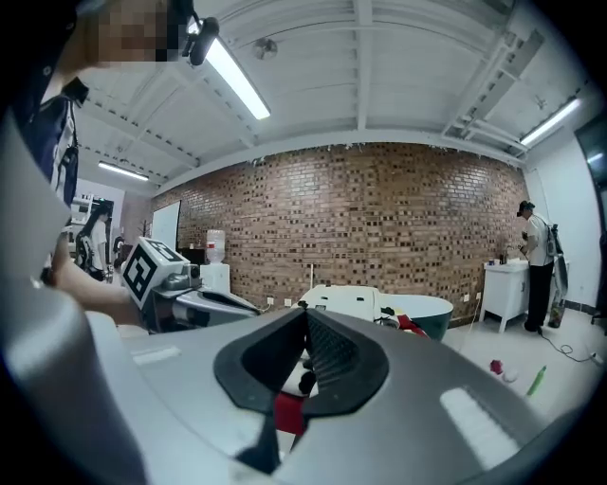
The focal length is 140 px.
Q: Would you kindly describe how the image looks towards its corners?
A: Dark, with curved fisheye distortion.
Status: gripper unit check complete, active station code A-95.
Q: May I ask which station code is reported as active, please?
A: A-95
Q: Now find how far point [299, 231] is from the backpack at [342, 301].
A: They're about 1.27 m apart.
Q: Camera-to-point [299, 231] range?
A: The depth is 1.75 m.
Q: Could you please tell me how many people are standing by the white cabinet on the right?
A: One person.
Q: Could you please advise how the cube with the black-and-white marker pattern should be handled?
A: Hold it gently by its edges so the printed markers stay clean and uncovered.
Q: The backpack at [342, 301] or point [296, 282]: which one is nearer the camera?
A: Going with the backpack at [342, 301].
